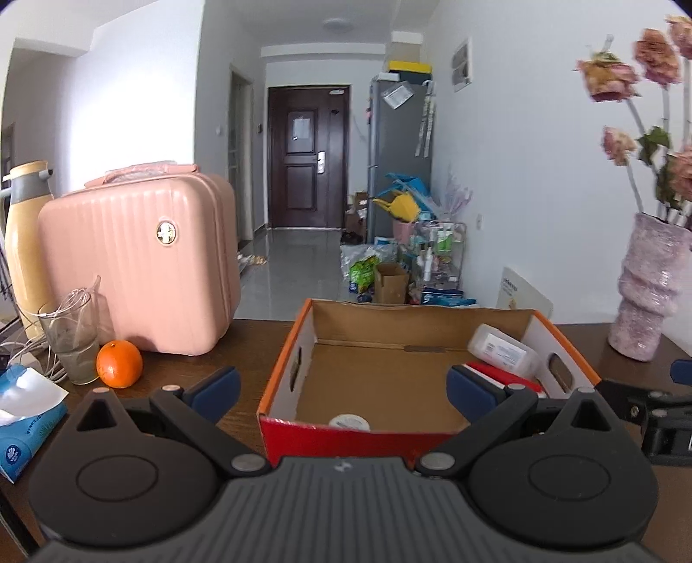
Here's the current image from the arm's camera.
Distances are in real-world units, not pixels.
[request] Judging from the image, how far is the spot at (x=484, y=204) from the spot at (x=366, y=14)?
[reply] 2.58 metres
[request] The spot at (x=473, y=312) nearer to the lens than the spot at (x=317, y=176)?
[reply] yes
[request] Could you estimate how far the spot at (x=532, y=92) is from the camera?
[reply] 0.96 metres
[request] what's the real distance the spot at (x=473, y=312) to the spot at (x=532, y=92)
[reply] 1.15 metres
